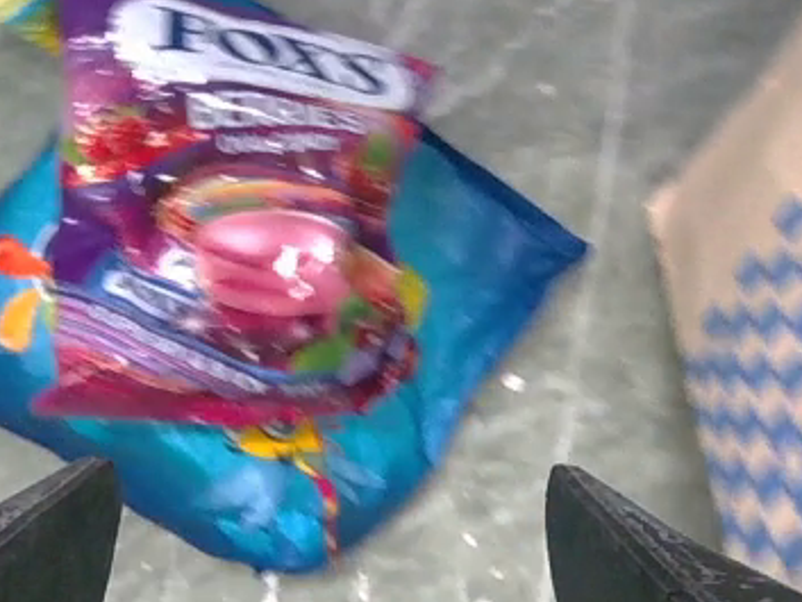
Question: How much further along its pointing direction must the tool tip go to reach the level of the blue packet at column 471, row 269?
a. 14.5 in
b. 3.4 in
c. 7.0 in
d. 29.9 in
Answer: c

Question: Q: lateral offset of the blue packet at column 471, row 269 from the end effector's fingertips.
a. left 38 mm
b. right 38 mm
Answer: b

